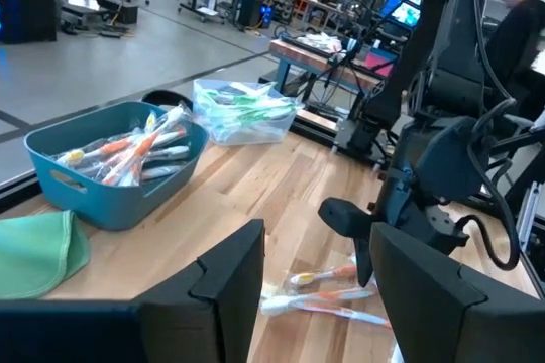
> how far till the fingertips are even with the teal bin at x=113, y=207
23.3 centimetres.
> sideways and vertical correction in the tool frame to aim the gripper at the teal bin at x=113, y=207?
Left 20.6 centimetres / down 9.2 centimetres.
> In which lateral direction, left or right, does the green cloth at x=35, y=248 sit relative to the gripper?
Left.
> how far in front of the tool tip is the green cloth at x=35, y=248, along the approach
17.9 centimetres.
